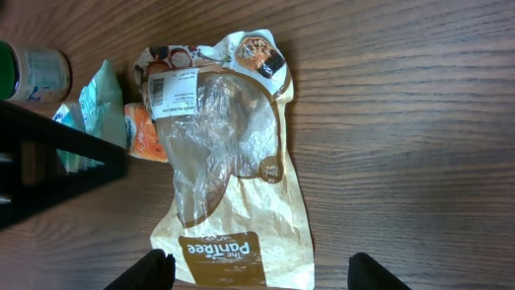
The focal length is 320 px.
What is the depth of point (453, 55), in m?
0.212
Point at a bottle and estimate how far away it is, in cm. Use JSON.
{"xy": [15, 73], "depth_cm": 34.3}
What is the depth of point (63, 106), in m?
0.376
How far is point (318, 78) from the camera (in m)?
0.256
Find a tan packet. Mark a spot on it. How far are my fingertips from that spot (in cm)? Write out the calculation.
Where the fingertips would meet: pixel (266, 268), depth ≈ 9.5 cm
Tan packet: pixel (232, 230), depth ≈ 26.3 cm
Forward = object depth - fingertip depth = 26.3 - 9.5 = 16.8 cm
Right of the fingertips ≈ -2.9 cm
Down from the fingertips ≈ 3.1 cm
Straight-line distance = sqrt(forward^2 + right^2 + down^2) = sqrt(16.8^2 + (-2.9)^2 + 3.1^2) = 17.3 cm
